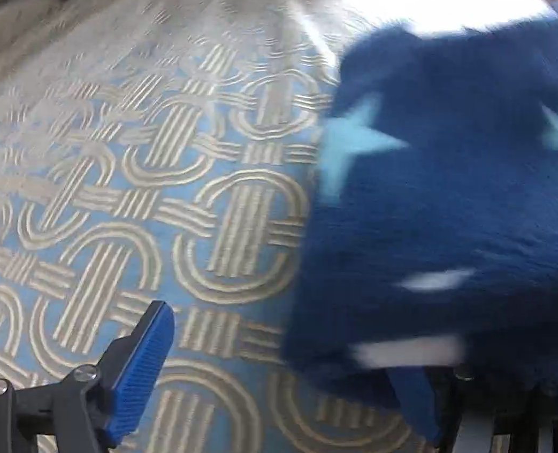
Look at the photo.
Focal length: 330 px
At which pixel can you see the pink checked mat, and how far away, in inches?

pink checked mat not found

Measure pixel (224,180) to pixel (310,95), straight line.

4.3 in

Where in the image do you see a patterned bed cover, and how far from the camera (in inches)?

(157,217), 6.9 in

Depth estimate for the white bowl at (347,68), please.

no white bowl in this image

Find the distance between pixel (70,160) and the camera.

8.1 in

